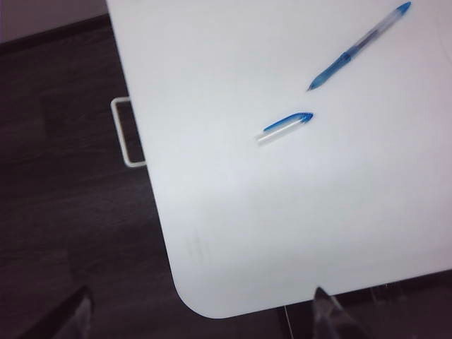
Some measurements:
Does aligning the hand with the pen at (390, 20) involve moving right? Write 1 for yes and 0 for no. 1
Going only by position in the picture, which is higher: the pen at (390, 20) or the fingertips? the pen at (390, 20)
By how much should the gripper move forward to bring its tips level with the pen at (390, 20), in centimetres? 31
